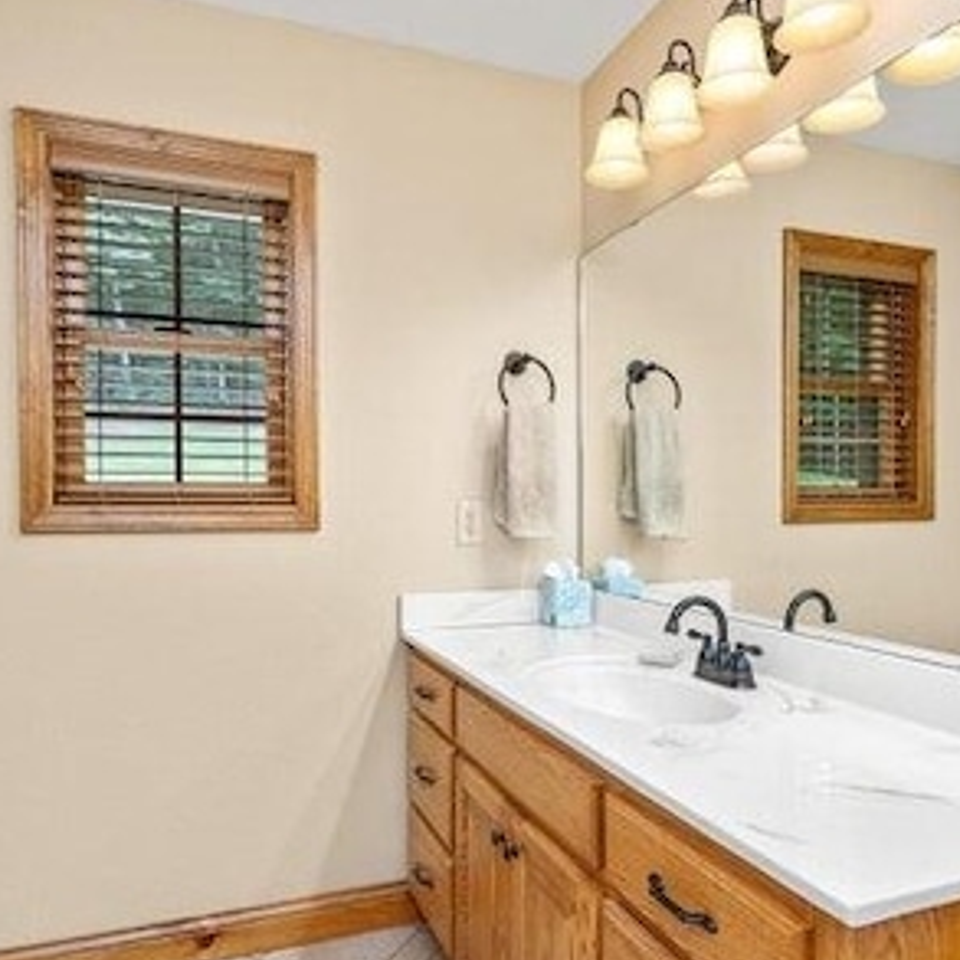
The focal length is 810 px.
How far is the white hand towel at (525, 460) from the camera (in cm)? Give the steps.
Opposite edges: (529, 399), (528, 539)
Real span ≈ 38.9 cm
Span in the image = √((529 − 528)² + (539 − 399)²) = 140 px
Depth = focal length × real span / span in the image = 810 × 38.9 / 140 = 225.1 cm
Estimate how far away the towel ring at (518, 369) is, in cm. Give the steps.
Opposite edges: (496, 379), (556, 379)
Real span ≈ 17.3 cm
Span in the image = 556 − 496 = 60 px
Depth = focal length × real span / span in the image = 810 × 17.3 / 60 = 233.6 cm
